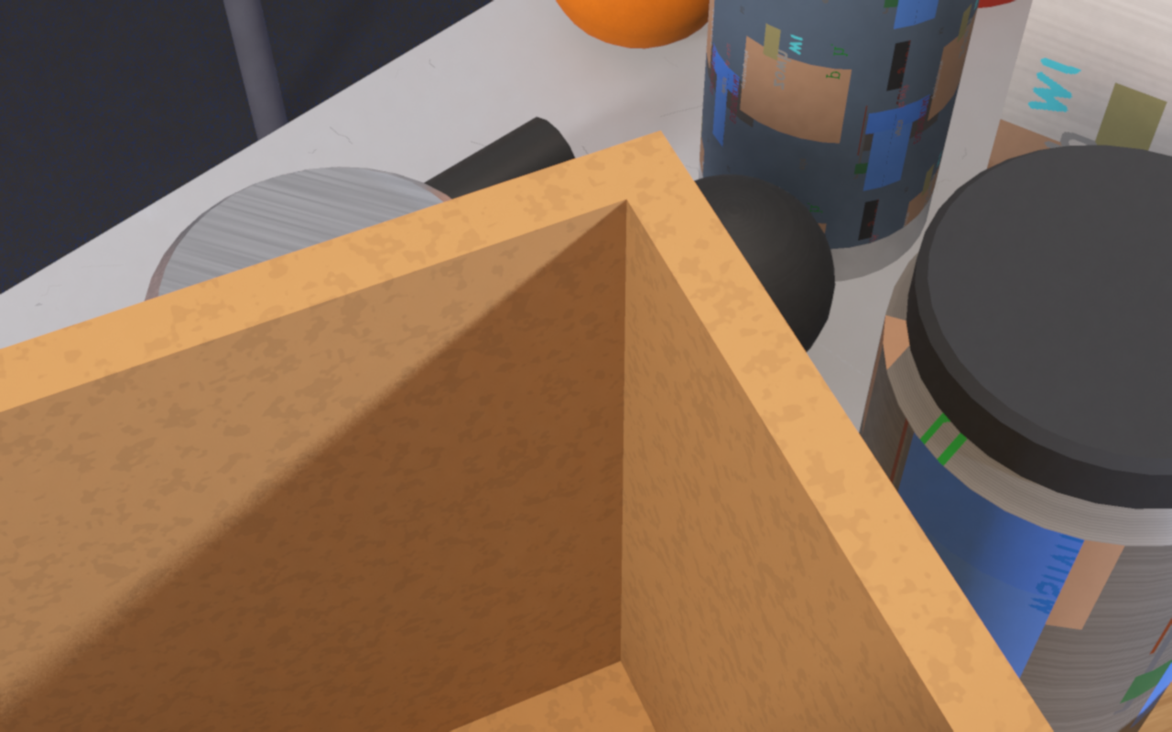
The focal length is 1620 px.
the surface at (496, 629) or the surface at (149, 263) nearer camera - the surface at (496, 629)
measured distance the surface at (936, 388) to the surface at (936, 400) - 0.3 cm
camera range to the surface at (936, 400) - 29.4 cm
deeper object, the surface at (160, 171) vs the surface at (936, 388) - the surface at (160, 171)
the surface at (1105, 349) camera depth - 28.6 cm
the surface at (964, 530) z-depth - 30.2 cm
